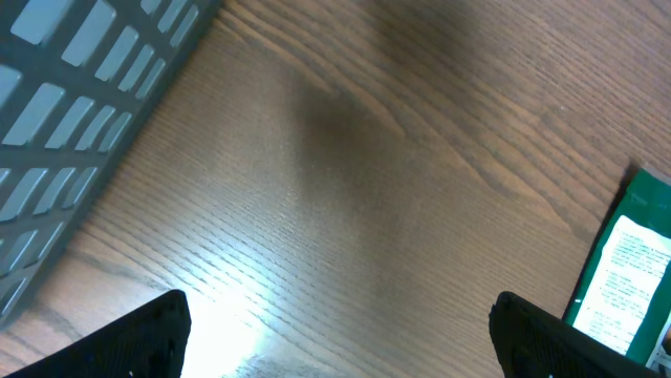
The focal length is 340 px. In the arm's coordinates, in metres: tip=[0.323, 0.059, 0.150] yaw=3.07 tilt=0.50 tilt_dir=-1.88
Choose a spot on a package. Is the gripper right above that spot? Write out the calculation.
Package: pixel (629, 278)
Going straight down, the gripper lands at: (309, 239)
Gap right in the image ~ 0.255 m
Gap up in the image ~ -0.031 m
Image right, in the arm's axes = (cos(yaw), sin(yaw)) = (cos(3.07), sin(3.07)) = (-0.997, 0.072)
Image up, in the arm's axes = (-sin(yaw), cos(yaw)) = (-0.072, -0.997)
Move = gap right * image right + gap up * image up = 0.255 * (-0.997, 0.072) + (-0.031) * (-0.072, -0.997) = (-0.252, 0.049) m
Goal = tip + move = (0.323, 0.059) + (-0.252, 0.049) = (0.071, 0.108) m
Length of the move = sqrt((-0.252)**2 + 0.049**2) = 0.257 m
Lined up (within 0.02 m)? 0.257 >= 0.02, so no
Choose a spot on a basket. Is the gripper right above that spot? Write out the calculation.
Basket: pixel (72, 95)
Going straight down, the gripper lands at: (309, 239)
Gap right in the image ~ -0.102 m
Gap up in the image ~ 0.073 m
Image right, in the arm's axes = (cos(yaw), sin(yaw)) = (cos(3.07), sin(3.07)) = (-0.997, 0.072)
Image up, in the arm's axes = (-sin(yaw), cos(yaw)) = (-0.072, -0.997)
Move = gap right * image right + gap up * image up = -0.102 * (-0.997, 0.072) + 0.073 * (-0.072, -0.997) = (0.096, -0.080) m
Goal = tip + move = (0.323, 0.059) + (0.096, -0.080) = (0.419, -0.021) m
Length of the move = sqrt(0.096**2 + (-0.080)**2) = 0.125 m
Lined up (within 0.02 m)? 0.125 >= 0.02, so no
